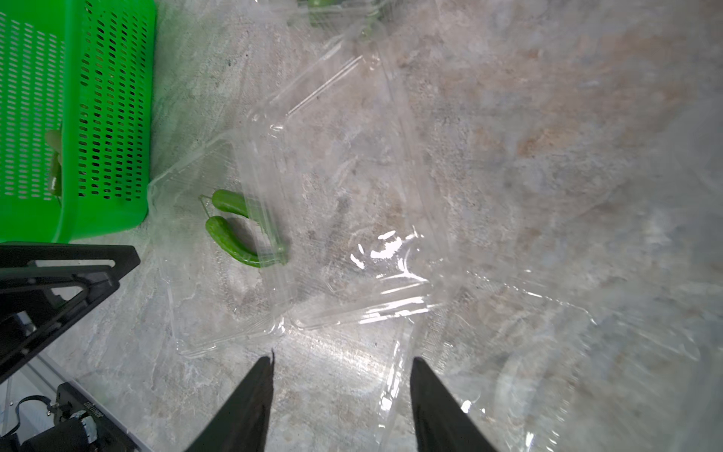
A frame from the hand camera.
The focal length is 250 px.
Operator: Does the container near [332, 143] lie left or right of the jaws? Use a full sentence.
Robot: With the gripper as reference, the container near [332, 143] sits to the left.
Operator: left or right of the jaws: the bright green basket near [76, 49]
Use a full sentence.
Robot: The lateral correction needed for the bright green basket near [76, 49] is to the left.
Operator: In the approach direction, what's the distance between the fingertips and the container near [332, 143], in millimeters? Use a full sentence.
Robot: Along the tool axis, the container near [332, 143] sits beyond the tool tip by 191mm.
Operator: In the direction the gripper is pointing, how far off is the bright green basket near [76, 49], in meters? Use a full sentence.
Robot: Only counting the approach direction, the bright green basket near [76, 49] is forward of the fingertip plane by 0.234m.
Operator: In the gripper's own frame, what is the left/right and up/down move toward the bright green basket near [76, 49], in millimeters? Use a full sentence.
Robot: In the gripper's frame, pointing the fingers straight at the bright green basket near [76, 49] calls for a shift of 271mm left and 123mm up.
